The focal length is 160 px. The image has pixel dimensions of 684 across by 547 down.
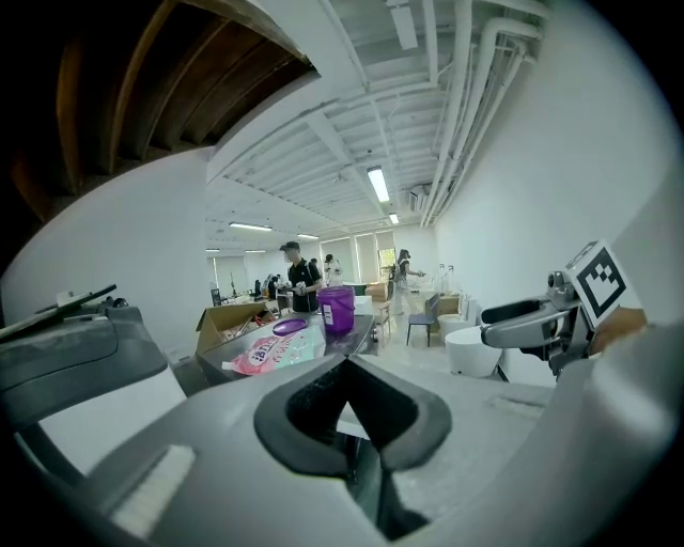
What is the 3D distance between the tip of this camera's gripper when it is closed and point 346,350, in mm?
396

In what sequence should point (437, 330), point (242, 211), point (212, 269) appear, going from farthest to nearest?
point (212, 269), point (242, 211), point (437, 330)

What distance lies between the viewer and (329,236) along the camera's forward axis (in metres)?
4.892

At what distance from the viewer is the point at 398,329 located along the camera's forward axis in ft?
9.437

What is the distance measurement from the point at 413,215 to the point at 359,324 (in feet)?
14.312

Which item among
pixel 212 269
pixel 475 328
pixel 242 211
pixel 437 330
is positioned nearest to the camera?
pixel 475 328

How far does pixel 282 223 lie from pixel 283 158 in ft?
8.622

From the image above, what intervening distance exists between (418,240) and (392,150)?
10.187 feet

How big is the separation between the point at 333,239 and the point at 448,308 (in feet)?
11.857

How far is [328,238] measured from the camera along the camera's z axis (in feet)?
16.125

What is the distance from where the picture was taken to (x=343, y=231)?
4.767 m

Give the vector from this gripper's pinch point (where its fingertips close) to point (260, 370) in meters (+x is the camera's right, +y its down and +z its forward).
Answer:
(-0.208, 0.178, 0.221)

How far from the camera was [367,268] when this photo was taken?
4.713 meters

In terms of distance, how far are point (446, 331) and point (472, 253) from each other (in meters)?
1.280

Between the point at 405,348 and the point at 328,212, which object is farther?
the point at 328,212

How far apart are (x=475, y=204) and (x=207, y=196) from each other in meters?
4.155

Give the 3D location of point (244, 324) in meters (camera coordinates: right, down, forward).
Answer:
(-0.724, 0.363, 1.045)

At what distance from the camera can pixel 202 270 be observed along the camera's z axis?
1.181 m

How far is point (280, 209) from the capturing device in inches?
133.77

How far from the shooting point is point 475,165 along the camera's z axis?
1.479 meters

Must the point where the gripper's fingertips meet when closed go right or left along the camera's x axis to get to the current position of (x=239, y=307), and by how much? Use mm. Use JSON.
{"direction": "left", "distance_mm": 762}

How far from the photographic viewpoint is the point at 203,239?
1.204 meters

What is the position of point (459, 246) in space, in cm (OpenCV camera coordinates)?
(225.9, -55.8, 273.3)

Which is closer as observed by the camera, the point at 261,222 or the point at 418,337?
the point at 418,337

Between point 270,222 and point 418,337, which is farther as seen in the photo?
point 270,222

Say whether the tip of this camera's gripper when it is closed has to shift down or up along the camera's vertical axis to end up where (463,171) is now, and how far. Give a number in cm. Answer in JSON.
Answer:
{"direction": "up", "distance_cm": 139.7}

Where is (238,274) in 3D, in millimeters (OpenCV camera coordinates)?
(-3110, -21, 4322)
